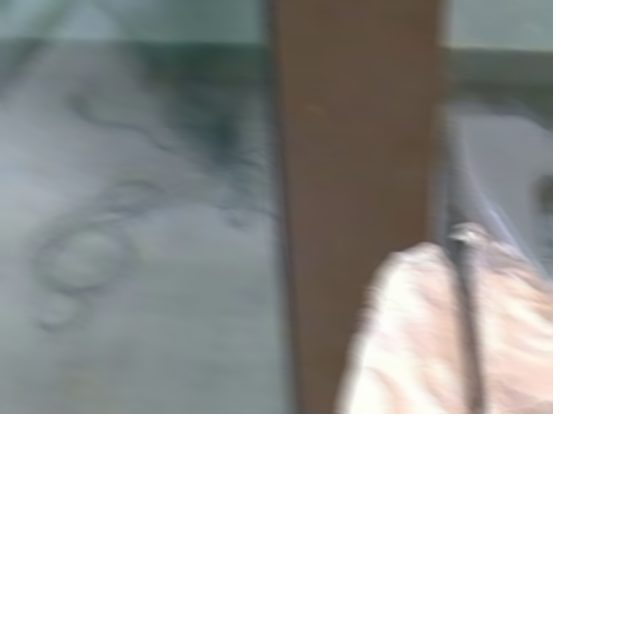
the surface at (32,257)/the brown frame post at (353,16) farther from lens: surface at (32,257)
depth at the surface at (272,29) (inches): 18.0
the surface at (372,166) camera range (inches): 19.5
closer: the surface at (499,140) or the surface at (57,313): surface at (499,140)
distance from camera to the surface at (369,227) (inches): 20.5
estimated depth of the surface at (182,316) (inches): 24.8
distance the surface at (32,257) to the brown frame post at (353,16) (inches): 11.1
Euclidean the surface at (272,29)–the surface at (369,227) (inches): 5.0
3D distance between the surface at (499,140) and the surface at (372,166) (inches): 3.5
